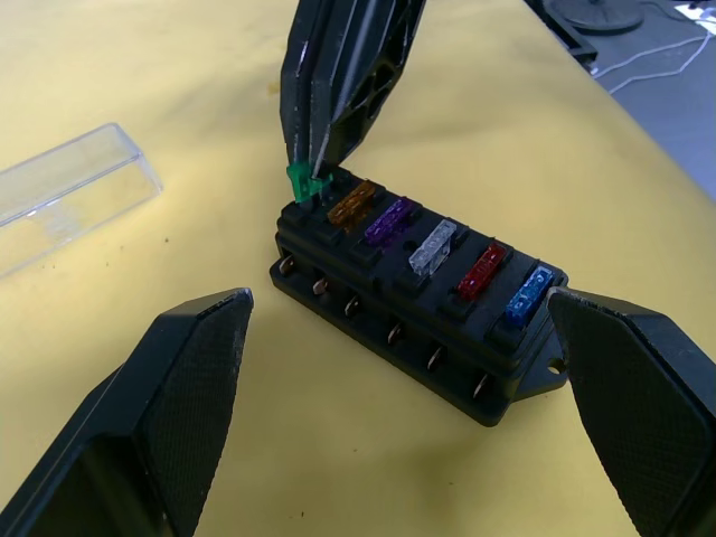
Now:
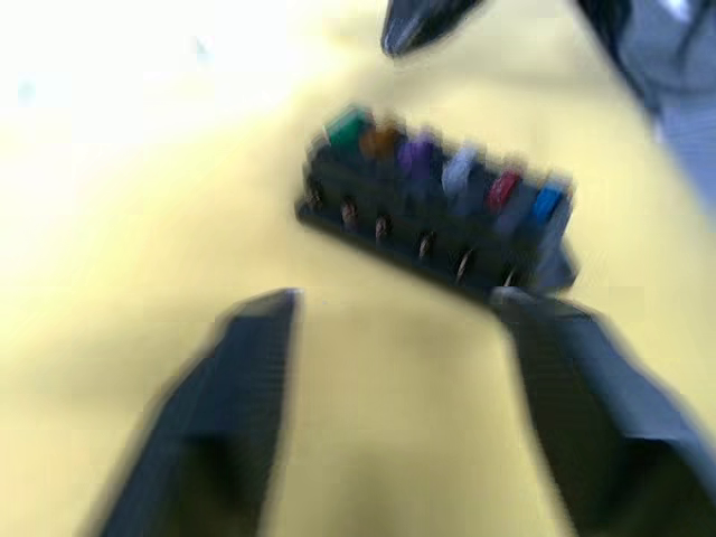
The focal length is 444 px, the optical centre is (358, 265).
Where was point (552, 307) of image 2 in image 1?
on the gripper
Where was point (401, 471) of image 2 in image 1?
out of view
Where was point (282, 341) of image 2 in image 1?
on the gripper
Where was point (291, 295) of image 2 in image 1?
on the gripper
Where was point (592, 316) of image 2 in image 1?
on the gripper
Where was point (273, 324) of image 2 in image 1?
on the gripper
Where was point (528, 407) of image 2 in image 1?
on the gripper
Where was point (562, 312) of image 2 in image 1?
on the gripper
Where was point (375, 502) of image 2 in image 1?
out of view
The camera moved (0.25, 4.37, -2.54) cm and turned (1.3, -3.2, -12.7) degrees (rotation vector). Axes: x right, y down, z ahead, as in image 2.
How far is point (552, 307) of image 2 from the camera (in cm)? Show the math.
Same point in image 1: it moves with the camera, so can't triangulate
Depth ≈ 8.1 cm
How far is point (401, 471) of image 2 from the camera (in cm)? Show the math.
Same point in image 1: out of view, so can't triangulate
Depth ≈ 9.9 cm
